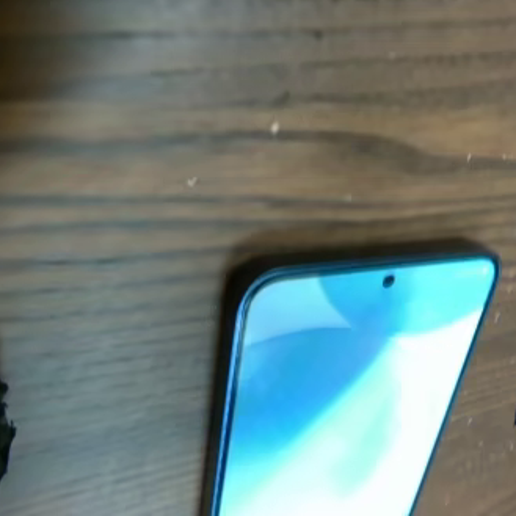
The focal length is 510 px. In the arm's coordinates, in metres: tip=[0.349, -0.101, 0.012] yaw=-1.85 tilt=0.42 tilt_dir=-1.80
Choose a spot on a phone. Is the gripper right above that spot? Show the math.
Phone: pixel (350, 330)
Where the gripper would land: (203, 340)
Gap right in the picture ≈ 0.035 m
Gap up in the picture ≈ -0.001 m
Picture right, in the arm's axes = (cos(yaw), sin(yaw)) = (cos(-1.85), sin(-1.85)) = (-0.276, -0.961)
Picture up, in the arm's axes = (-sin(yaw), cos(yaw)) = (0.961, -0.276)
Move = gap right · picture right + gap up · picture up = 0.035 · (-0.276, -0.961) + (-0.001) · (0.961, -0.276) = (-0.011, -0.033) m
Target = tip + move = (0.349, -0.101) + (-0.011, -0.033) = (0.338, -0.134) m
Length of the move = √((-0.011)² + (-0.033)²) = 0.035 m
Lined up (within 0.02 m)? 0.035 ≥ 0.02, so no
